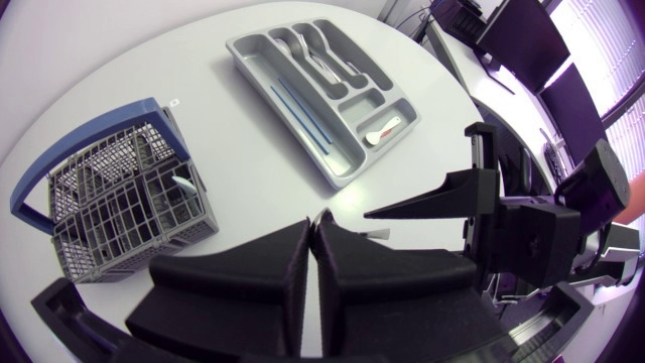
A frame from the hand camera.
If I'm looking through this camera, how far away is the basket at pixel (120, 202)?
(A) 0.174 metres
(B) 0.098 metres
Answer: A
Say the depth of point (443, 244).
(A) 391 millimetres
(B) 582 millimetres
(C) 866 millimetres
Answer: A
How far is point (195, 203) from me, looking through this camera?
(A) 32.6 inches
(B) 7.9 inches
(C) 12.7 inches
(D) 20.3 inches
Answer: B
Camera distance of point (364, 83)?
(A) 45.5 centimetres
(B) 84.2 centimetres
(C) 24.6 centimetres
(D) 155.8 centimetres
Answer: A
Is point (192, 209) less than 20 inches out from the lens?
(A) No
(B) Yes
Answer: B
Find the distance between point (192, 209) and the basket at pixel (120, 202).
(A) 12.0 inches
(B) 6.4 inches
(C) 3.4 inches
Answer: C
